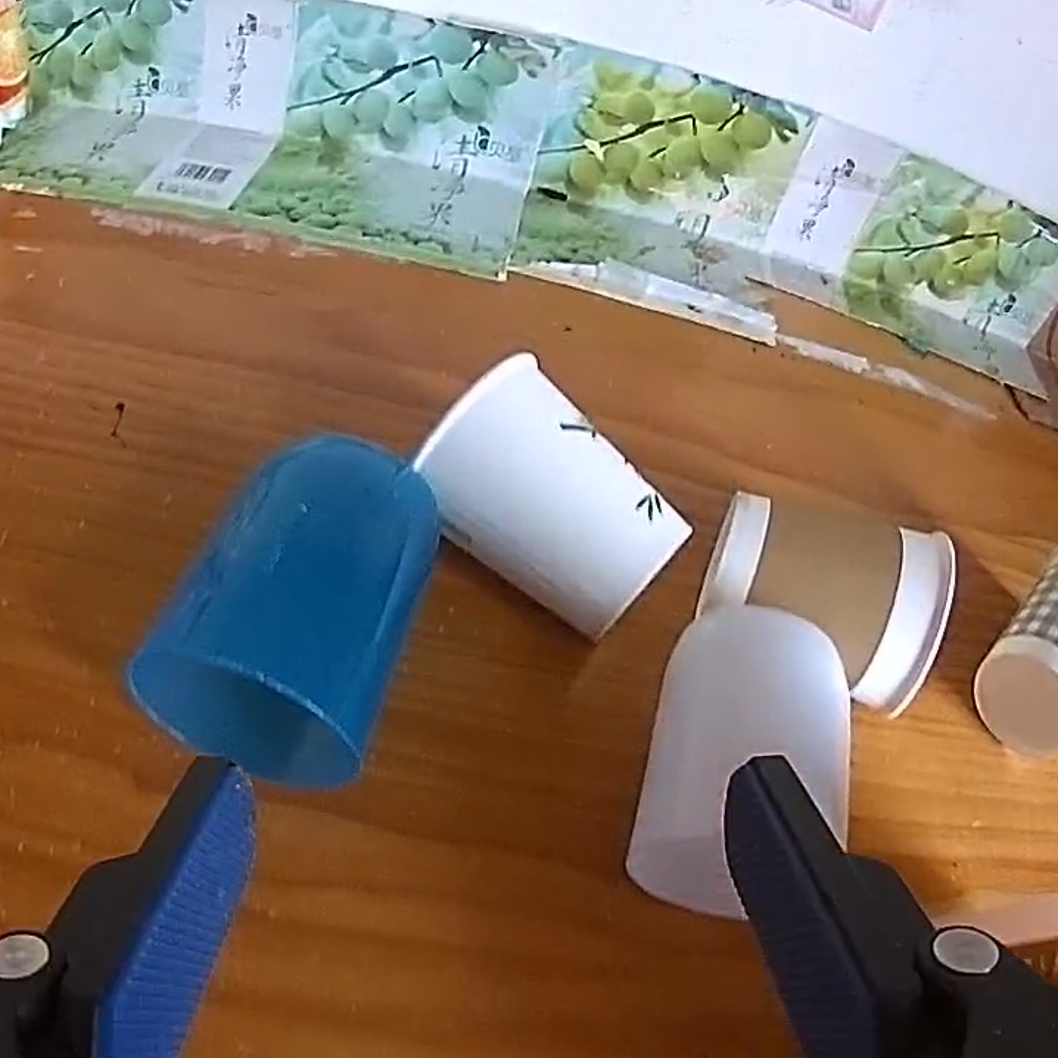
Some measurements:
Query: Putting the blue cup located at column 270, row 657 into the spot the white cup located at column 532, row 484 currently occupies means moving it which way in the image, right or left?
Result: right
Query: Would a block dropped immediately to the image-left of the white cup located at column 532, row 484 crowd the space between the white cup located at column 532, row 484 and the blue cup located at column 270, row 657?
Result: yes
